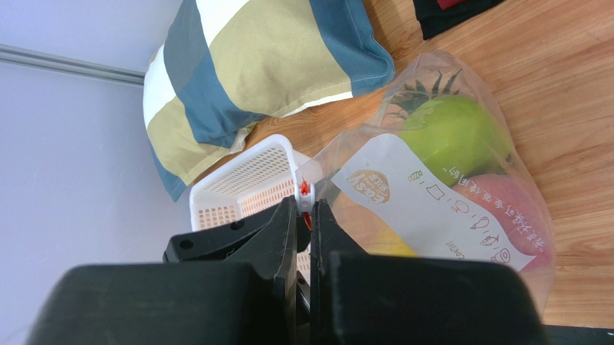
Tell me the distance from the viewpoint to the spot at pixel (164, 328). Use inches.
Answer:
1.2 inches
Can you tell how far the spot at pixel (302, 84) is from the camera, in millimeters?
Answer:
463 millimeters
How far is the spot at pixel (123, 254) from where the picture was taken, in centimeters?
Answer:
78.9 centimeters
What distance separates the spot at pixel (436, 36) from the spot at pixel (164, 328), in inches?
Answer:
17.8 inches
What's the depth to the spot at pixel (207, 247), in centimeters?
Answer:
18.4 centimeters
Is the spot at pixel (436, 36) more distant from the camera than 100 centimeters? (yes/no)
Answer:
No
